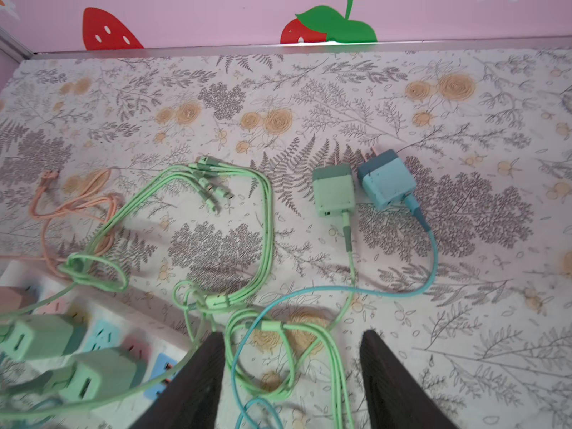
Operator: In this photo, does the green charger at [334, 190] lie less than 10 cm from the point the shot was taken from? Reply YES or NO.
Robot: NO
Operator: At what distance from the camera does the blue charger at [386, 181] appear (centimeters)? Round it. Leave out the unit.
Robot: 23
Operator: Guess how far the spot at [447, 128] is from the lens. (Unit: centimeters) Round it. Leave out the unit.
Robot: 26
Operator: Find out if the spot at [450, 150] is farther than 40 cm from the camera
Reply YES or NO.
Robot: NO
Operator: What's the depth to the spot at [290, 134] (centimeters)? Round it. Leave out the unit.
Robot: 31
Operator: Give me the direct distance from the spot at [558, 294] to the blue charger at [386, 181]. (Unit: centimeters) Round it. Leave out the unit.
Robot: 16
